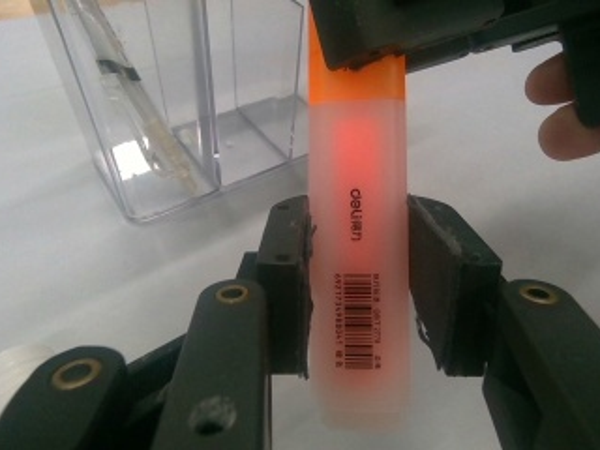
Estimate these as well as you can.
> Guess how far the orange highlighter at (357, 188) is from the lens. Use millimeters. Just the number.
90
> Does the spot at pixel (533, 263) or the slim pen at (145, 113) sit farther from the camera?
spot at pixel (533, 263)
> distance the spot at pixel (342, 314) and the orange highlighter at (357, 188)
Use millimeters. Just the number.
28
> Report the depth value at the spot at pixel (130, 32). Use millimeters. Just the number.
127
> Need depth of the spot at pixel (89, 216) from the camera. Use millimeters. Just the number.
187
